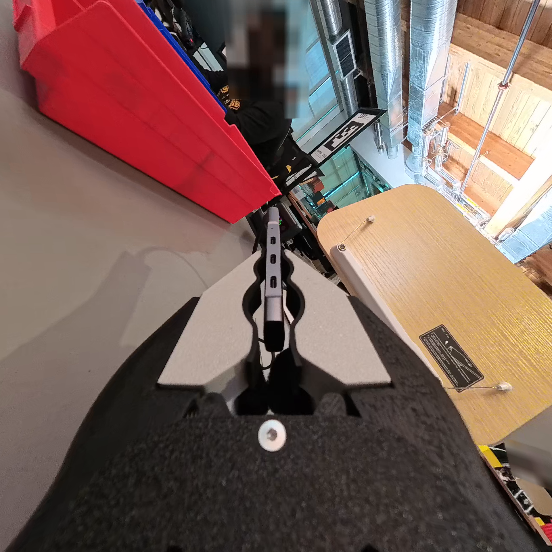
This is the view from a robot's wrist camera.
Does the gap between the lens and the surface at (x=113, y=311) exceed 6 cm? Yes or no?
Yes

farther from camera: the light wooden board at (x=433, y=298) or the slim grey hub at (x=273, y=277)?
The light wooden board

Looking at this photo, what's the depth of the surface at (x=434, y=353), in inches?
11.2 in

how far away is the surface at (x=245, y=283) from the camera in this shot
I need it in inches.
4.1 in

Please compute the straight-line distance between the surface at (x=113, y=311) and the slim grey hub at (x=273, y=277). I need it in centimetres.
10.9 cm

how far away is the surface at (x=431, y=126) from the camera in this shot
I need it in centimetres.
367.7 cm

